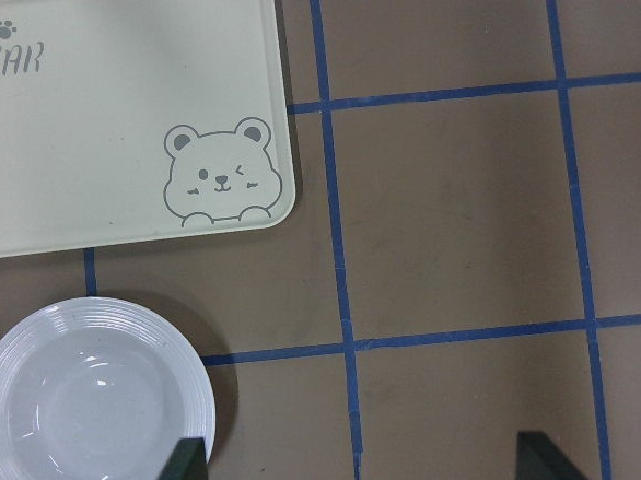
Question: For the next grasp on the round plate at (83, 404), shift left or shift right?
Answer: I'm going with left.

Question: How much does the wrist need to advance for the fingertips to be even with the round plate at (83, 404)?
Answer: It's 31.6 centimetres.

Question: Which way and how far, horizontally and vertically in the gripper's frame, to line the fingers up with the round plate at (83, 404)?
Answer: Move 24.0 centimetres left and 11.4 centimetres down.

